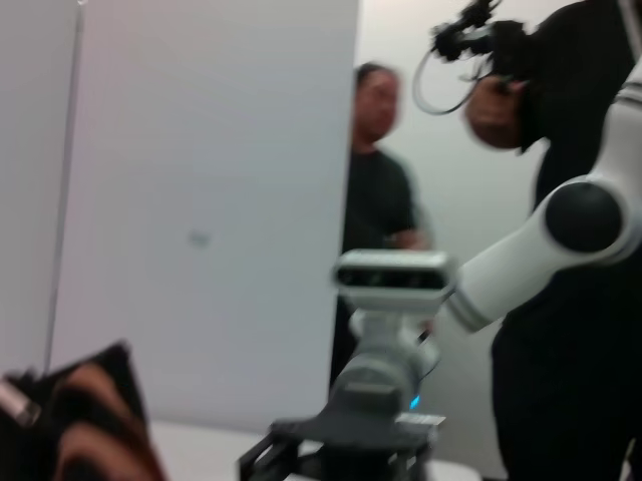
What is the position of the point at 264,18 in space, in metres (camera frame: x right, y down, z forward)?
(-0.066, -0.298, 0.812)

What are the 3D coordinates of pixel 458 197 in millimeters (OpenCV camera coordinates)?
(459, -144, 1945)

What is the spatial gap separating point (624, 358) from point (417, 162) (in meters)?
1.234

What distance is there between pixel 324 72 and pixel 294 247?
0.779 ft

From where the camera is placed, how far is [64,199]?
84.0 cm

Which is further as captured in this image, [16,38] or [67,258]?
[67,258]

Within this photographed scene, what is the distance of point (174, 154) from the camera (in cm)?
83.7

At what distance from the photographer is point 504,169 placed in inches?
76.20

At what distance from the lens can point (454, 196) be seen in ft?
6.382

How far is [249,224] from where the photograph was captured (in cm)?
84.0

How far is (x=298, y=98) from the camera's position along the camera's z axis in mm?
818

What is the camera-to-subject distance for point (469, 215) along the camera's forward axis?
195.0 centimetres

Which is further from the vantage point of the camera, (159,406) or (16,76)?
(159,406)

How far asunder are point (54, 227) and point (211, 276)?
21.8 cm

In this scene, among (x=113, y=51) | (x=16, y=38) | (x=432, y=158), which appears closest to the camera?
(x=16, y=38)

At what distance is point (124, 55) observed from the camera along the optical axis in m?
0.824

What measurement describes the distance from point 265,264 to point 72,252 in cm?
26.6
